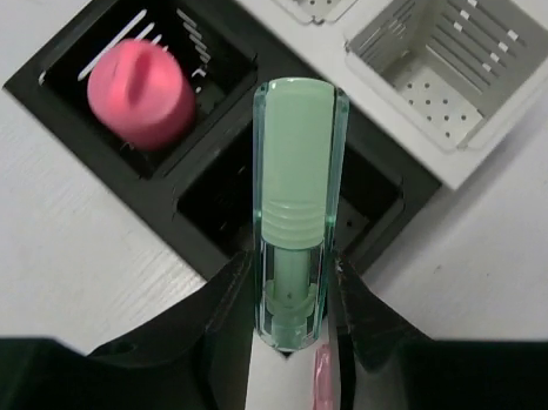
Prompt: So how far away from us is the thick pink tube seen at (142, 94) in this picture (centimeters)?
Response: 19.7 centimeters

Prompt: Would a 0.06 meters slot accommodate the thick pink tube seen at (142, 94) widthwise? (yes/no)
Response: yes

